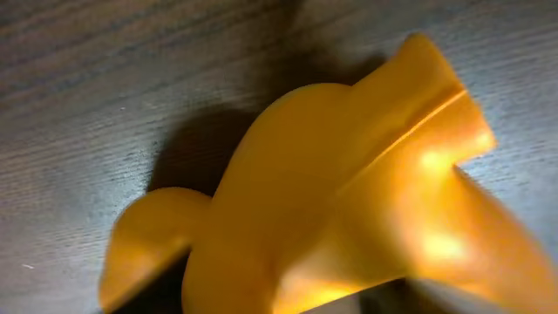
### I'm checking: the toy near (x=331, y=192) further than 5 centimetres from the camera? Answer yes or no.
Yes.

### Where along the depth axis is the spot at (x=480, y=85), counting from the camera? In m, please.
0.097 metres.

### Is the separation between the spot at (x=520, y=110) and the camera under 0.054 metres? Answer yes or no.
No.

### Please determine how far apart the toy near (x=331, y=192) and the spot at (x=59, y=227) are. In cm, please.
13.9 centimetres.

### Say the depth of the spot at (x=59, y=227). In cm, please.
13.6 centimetres.

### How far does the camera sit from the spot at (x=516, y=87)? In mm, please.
98 millimetres.

